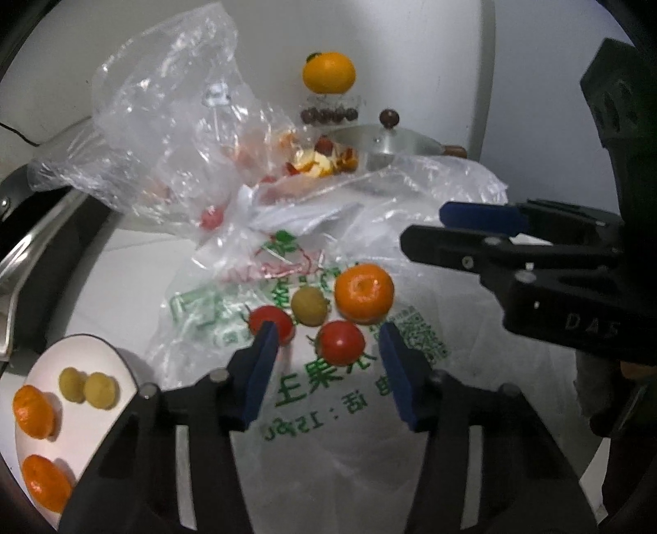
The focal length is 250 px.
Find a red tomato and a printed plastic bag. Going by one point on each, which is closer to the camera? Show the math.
Red tomato: at (341, 340), depth ≈ 14.1 cm
Printed plastic bag: at (329, 459), depth ≈ 10.6 cm
Compare the depths: 10.6 < 14.1
Closer to the camera: printed plastic bag
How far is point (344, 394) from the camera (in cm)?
13.6
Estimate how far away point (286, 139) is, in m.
0.35
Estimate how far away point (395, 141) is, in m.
0.31
